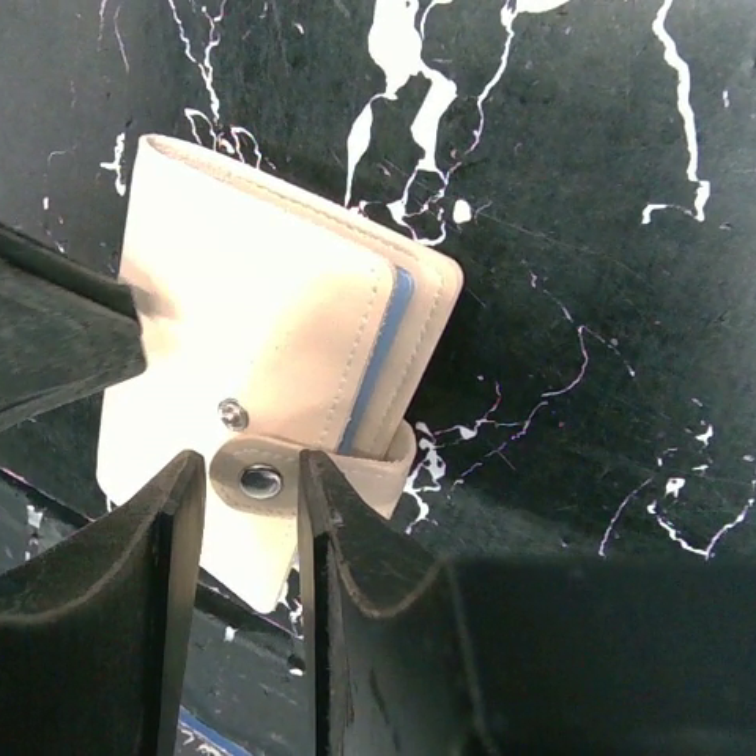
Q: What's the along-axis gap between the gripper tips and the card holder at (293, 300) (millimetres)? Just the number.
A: 24
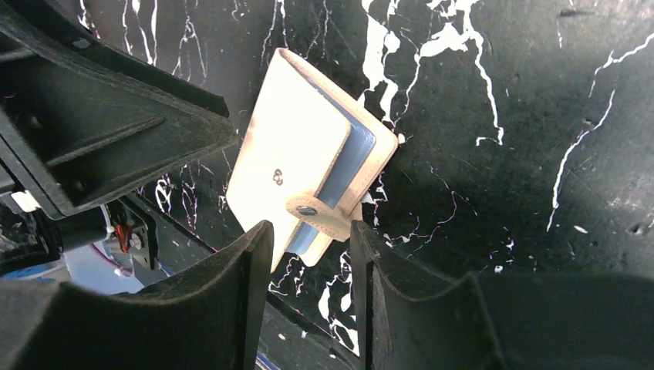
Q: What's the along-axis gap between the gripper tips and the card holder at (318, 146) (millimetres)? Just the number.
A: 33
